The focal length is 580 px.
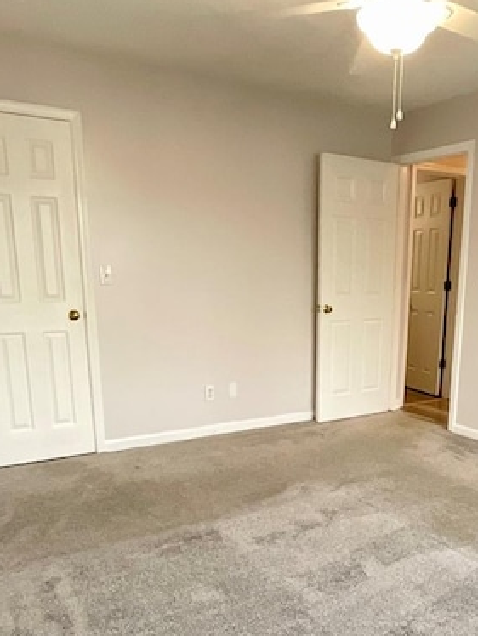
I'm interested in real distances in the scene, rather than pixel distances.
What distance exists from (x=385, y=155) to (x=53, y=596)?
4053 millimetres

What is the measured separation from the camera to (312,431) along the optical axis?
4.35 m

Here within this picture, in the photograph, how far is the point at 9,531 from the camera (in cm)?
280

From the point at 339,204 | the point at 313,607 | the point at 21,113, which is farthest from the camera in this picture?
the point at 339,204

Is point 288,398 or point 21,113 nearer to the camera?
point 21,113

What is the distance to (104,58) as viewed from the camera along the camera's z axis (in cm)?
392

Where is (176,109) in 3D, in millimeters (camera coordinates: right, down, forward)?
(-355, -1279, 4110)

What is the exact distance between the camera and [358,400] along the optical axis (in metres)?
4.74

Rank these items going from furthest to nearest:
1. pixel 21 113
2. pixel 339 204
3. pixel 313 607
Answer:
pixel 339 204 → pixel 21 113 → pixel 313 607

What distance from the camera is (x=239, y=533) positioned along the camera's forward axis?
2660 mm

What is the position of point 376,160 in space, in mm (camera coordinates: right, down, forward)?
(1128, -1189, 4719)

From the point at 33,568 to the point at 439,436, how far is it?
2.95m

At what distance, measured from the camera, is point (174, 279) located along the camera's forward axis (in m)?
4.14

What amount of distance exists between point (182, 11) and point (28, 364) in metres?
2.13

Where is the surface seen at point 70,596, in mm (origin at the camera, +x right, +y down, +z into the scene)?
(-643, 1095, 2198)

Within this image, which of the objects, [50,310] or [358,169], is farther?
[358,169]

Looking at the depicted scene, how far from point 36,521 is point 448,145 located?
372 centimetres

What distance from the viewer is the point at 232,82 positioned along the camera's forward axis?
4.25m

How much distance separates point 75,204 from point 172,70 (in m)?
1.07

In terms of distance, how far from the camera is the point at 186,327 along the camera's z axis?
165 inches

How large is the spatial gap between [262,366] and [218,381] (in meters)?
0.38

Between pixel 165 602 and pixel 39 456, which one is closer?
pixel 165 602

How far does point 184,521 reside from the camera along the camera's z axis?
2.82 metres
